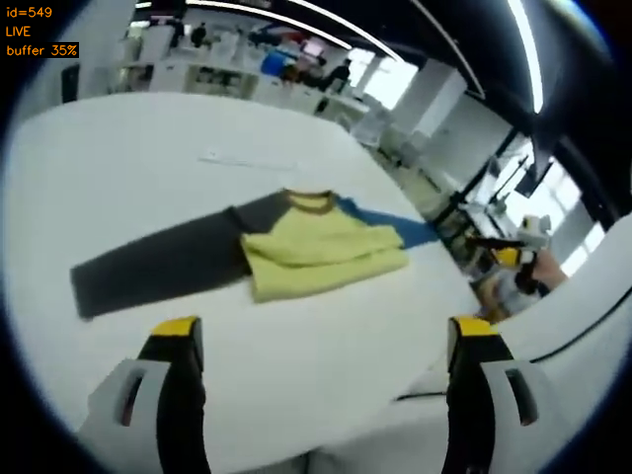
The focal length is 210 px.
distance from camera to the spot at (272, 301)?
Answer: approximately 0.282 meters
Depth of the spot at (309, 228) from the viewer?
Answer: approximately 0.417 meters
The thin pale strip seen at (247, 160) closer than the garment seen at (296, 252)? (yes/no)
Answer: no
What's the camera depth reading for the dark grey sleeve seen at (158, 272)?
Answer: approximately 0.220 meters
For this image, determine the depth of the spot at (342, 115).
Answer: approximately 2.059 meters
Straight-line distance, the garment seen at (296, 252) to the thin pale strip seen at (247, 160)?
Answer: approximately 0.291 meters
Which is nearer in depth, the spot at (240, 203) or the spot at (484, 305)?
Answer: the spot at (240, 203)
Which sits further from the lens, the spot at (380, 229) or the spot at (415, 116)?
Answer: the spot at (415, 116)
